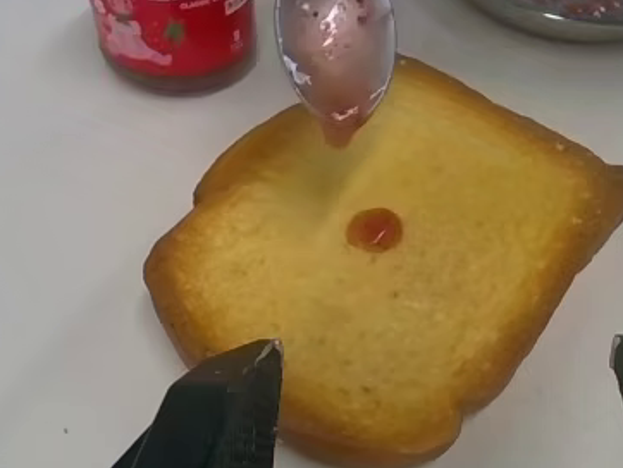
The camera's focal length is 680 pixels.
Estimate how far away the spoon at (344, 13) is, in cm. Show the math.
Real size ≈ 2.8 cm
Endpoints: (276, 13), (393, 13)
Size in the image = 393 − 276 = 117 px
Depth = focal length × real size ÷ size in the image = 680 × 2.8 ÷ 117 = 16.3 cm
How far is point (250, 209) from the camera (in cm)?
19.6
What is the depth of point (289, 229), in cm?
19.4
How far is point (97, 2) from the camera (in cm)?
22.1
